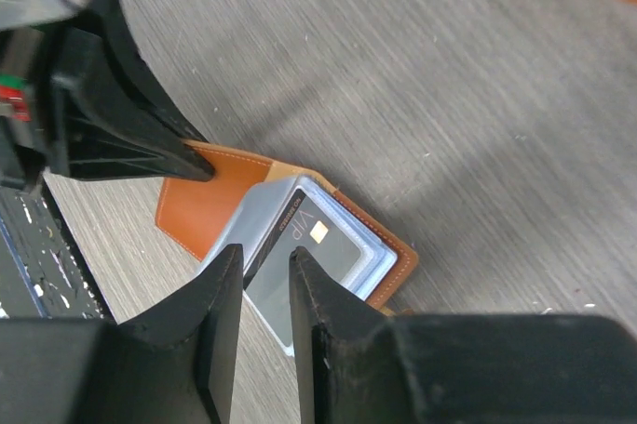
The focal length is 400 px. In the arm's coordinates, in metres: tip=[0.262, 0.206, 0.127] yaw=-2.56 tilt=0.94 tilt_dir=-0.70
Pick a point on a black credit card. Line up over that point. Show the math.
Black credit card: at (304, 228)
Going straight down, the gripper lands at: (316, 240)
Offset right in the picture ≈ -0.006 m
Offset up in the picture ≈ 0.007 m
Picture right, in the arm's axes = (cos(yaw), sin(yaw)) = (cos(-2.56), sin(-2.56)) = (-0.836, -0.549)
Picture up, in the arm's axes = (-sin(yaw), cos(yaw)) = (0.549, -0.836)
Move = offset right * picture right + offset up * picture up = -0.006 * (-0.836, -0.549) + 0.007 * (0.549, -0.836) = (0.009, -0.003) m
New position = tip + move = (0.262, 0.206) + (0.009, -0.003) = (0.271, 0.203) m
Length of the move = sqrt(0.009^2 + (-0.003)^2) = 0.009 m
Lined up before the move (within 0.02 m)? 0.009 < 0.02, so yes
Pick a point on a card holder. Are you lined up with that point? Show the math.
Card holder: at (198, 205)
Going straight down, the gripper lands at: (316, 240)
Offset right in the picture ≈ -0.081 m
Offset up in the picture ≈ 0.020 m
Picture right, in the arm's axes = (cos(yaw), sin(yaw)) = (cos(-2.56), sin(-2.56)) = (-0.836, -0.549)
Picture up, in the arm's axes = (-sin(yaw), cos(yaw)) = (0.549, -0.836)
Move = offset right * picture right + offset up * picture up = -0.081 * (-0.836, -0.549) + 0.020 * (0.549, -0.836) = (0.079, 0.028) m
New position = tip + move = (0.262, 0.206) + (0.079, 0.028) = (0.341, 0.234) m
Length of the move = sqrt(0.079^2 + 0.028^2) = 0.084 m
Lined up (within 0.02 m)? 0.084 >= 0.02, so no
